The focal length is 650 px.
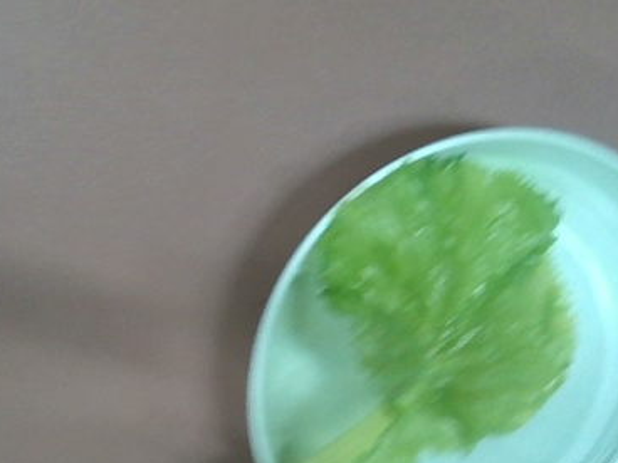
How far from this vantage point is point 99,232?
0.248 m

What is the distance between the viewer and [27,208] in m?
0.241

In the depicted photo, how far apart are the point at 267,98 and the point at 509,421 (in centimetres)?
17.0

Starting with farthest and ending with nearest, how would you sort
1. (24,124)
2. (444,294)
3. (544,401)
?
(544,401)
(444,294)
(24,124)

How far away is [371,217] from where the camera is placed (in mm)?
247

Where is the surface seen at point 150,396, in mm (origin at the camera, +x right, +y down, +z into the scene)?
(-65, 68, 260)

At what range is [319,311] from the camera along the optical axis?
26.0 cm

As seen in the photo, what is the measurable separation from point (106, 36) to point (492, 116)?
0.157 metres

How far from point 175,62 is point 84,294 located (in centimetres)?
9.6

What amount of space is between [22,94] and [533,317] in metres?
0.220

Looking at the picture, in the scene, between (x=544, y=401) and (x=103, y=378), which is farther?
(x=544, y=401)

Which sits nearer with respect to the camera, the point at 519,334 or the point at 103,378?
the point at 103,378

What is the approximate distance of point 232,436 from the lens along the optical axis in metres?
0.270

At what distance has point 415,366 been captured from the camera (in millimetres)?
263

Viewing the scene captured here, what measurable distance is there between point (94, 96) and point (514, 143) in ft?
0.523

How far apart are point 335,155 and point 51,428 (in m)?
0.160

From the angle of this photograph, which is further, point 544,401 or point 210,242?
point 544,401

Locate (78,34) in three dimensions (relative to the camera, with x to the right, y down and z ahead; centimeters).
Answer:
(-8.5, -7.2, 24.0)

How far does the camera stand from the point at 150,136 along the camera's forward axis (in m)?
0.249

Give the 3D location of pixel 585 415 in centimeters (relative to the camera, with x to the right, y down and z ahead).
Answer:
(12.4, 8.3, 29.6)

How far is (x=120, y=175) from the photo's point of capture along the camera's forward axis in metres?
0.248

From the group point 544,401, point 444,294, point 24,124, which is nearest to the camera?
point 24,124

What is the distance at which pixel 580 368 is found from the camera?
292 mm
